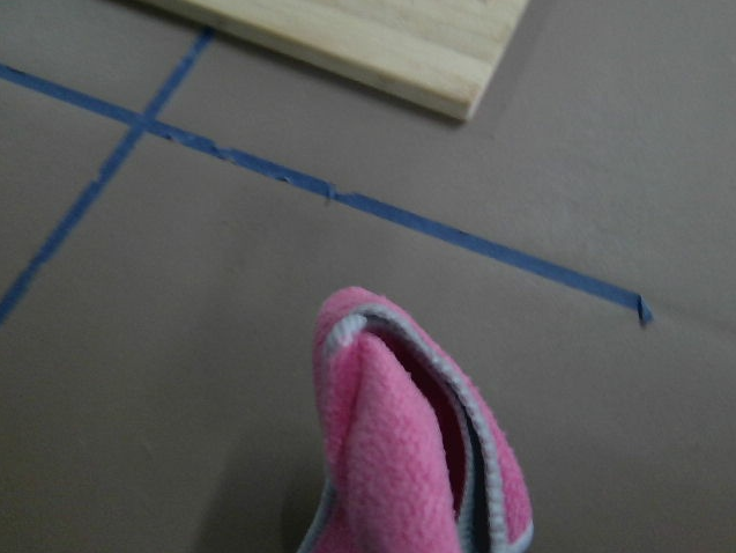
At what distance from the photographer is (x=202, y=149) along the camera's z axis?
31.9 centimetres

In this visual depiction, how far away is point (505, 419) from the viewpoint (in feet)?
0.86

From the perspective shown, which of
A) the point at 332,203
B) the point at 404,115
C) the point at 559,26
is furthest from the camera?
the point at 559,26

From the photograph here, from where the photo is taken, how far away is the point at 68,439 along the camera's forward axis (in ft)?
0.83

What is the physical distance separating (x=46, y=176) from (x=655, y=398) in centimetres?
35.5

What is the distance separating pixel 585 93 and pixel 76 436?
35.2 cm

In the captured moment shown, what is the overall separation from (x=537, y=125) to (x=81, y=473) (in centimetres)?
31.4

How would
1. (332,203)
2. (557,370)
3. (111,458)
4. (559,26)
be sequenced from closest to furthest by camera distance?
(111,458) → (557,370) → (332,203) → (559,26)

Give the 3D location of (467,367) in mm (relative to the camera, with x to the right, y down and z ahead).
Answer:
(51, 46, 272)

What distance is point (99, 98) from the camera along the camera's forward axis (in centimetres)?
33.2

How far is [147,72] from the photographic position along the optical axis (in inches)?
13.42

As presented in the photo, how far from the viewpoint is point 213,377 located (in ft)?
0.88

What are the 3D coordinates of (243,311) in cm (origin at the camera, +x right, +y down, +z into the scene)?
(-6.6, 1.9, 28.1)

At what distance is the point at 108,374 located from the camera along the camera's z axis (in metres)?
0.27

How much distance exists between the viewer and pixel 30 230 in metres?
0.30

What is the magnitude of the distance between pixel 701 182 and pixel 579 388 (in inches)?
6.11

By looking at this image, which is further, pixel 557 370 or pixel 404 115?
pixel 404 115

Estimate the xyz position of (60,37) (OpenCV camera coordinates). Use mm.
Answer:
(-203, -158, 351)

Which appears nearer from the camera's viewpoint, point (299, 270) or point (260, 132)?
point (299, 270)

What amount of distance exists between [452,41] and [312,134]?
0.11 meters

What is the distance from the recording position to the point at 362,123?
1.081 feet

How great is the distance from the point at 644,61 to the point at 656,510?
0.28 meters
